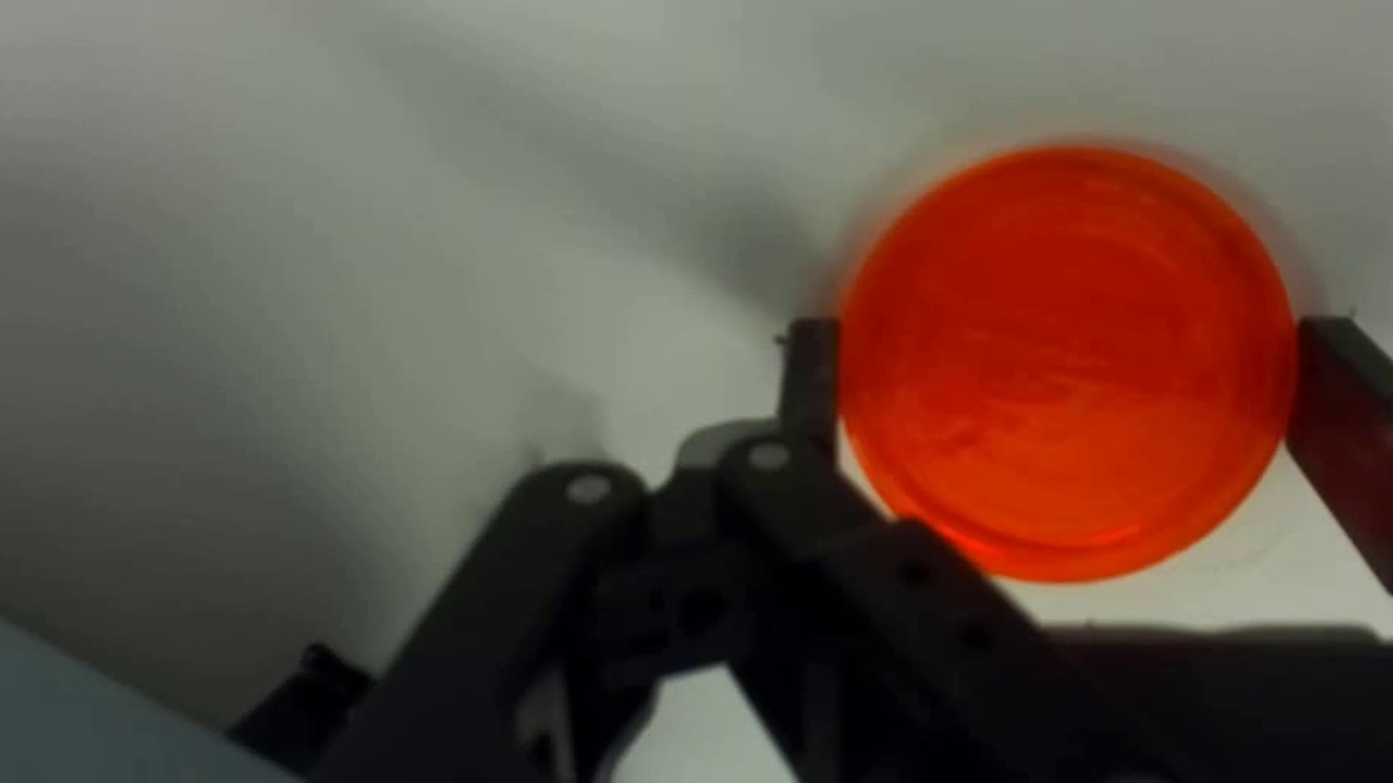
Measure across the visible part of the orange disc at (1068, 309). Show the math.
Actual span ≈ 6.3 cm
Edge pixels: (1068, 145), (1068, 584)
Span in pixels = 584 − 145 = 439 px
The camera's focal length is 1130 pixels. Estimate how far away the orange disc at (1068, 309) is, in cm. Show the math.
Depth = focal length × actual span ÷ span in pixels = 1130 × 6.3 ÷ 439 = 16.2 cm
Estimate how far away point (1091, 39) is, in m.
0.16
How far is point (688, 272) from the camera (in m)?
0.17
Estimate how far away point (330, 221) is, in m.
0.17
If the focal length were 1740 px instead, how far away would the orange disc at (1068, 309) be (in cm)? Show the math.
Depth = focal length × actual span ÷ span in pixels = 1740 × 6.3 ÷ 439 = 25.0 cm
